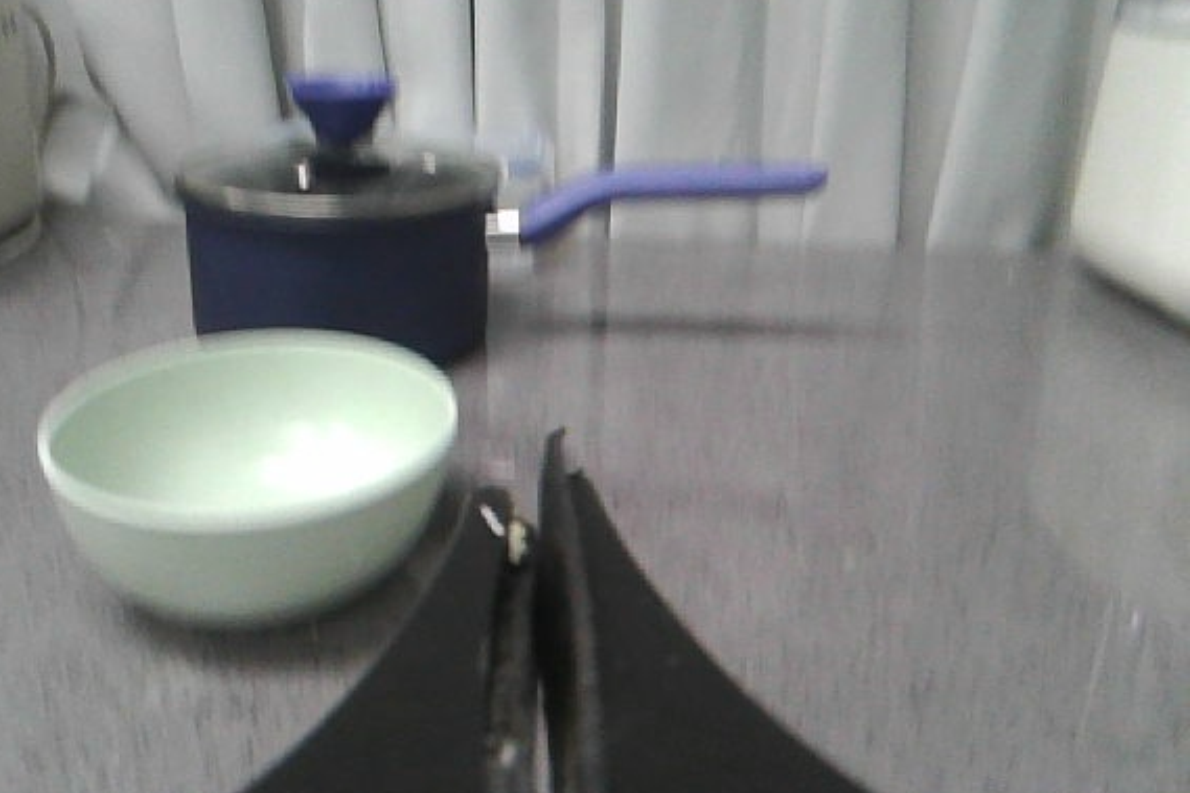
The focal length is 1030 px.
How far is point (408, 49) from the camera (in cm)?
76.4
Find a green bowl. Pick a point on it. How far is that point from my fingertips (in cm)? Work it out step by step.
Where the fingertips would meet: at (540, 564), depth ≈ 11.7 cm
Green bowl: at (239, 478), depth ≈ 40.0 cm
Ahead = object depth − fingertip depth = 40.0 − 11.7 = 28.3 cm
Right of the fingertips ≈ -10.9 cm
Down from the fingertips ≈ 4.4 cm
Straight-line distance = √(ahead² + right² + down²) = √(28.3² + (-10.9)² + 4.4²) = 30.6 cm
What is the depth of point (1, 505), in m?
0.40
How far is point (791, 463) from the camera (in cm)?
43.8
